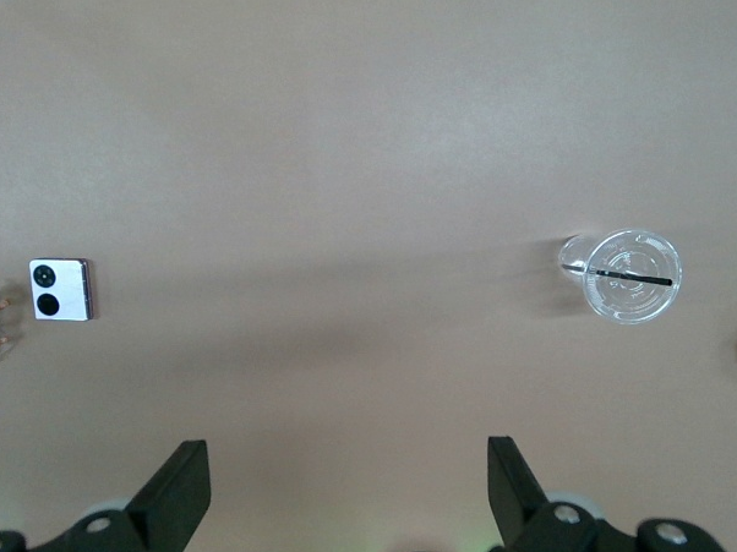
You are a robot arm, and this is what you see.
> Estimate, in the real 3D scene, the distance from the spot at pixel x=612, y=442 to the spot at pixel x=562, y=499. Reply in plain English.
Best guess: 112 millimeters.
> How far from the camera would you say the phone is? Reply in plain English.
Its depth is about 664 millimeters.
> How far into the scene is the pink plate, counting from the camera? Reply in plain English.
There isn't a pink plate in this view.
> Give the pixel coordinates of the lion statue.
I can't see the lion statue here.
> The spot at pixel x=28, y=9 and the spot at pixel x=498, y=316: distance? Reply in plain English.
About 728 millimeters.
